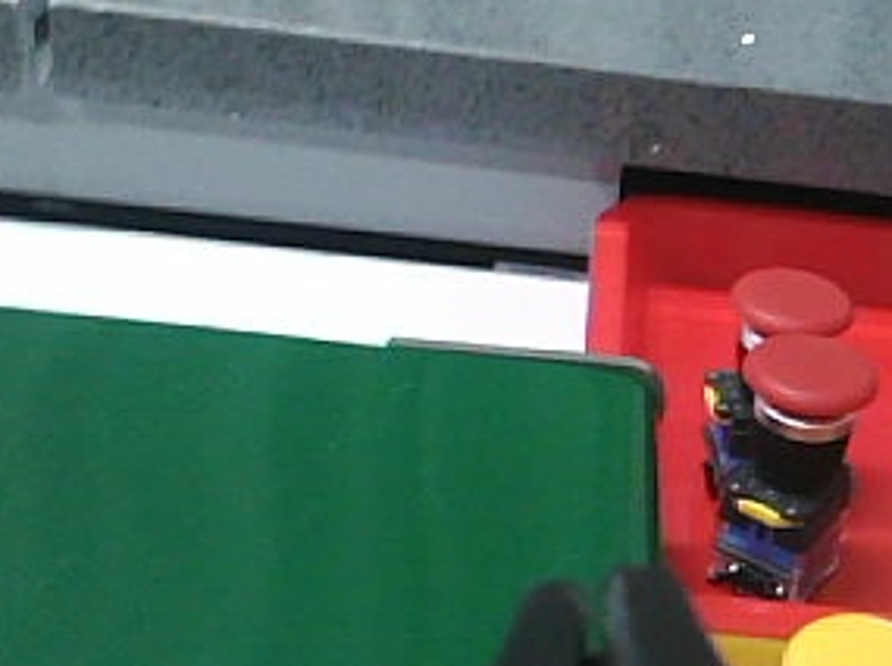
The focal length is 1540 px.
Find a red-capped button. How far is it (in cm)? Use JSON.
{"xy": [815, 376], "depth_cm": 42.8}
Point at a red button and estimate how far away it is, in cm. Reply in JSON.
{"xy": [780, 298], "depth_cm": 46.6}
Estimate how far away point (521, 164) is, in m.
0.600
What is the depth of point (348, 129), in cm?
59.0
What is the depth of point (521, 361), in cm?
43.3
